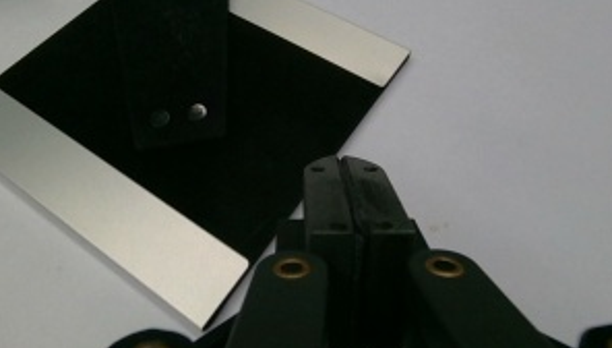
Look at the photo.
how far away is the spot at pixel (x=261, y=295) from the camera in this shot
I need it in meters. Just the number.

0.064

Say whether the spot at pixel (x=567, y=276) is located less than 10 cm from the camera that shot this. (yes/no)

No.

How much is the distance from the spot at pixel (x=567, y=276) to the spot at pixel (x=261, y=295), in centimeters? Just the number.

15.5

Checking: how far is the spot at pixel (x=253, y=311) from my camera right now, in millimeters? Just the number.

61

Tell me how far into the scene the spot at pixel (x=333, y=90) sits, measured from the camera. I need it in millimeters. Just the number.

212

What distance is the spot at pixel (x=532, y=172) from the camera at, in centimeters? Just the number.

19.5

